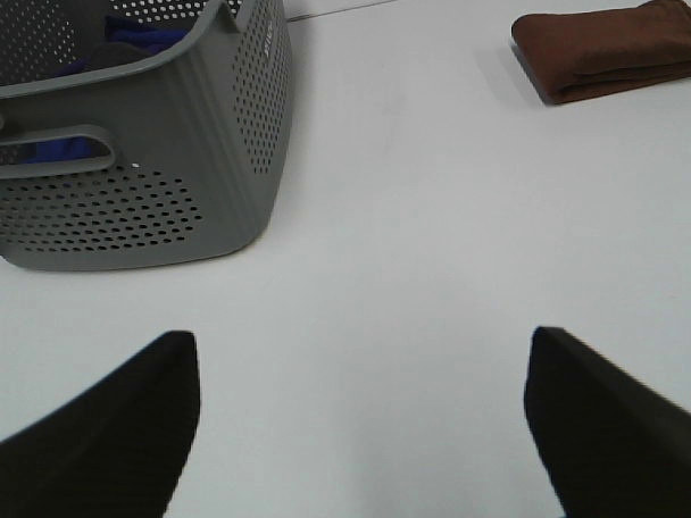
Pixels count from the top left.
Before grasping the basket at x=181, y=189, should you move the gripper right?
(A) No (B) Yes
(A) No
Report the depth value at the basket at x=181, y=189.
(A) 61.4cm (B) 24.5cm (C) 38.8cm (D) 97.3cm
(C) 38.8cm
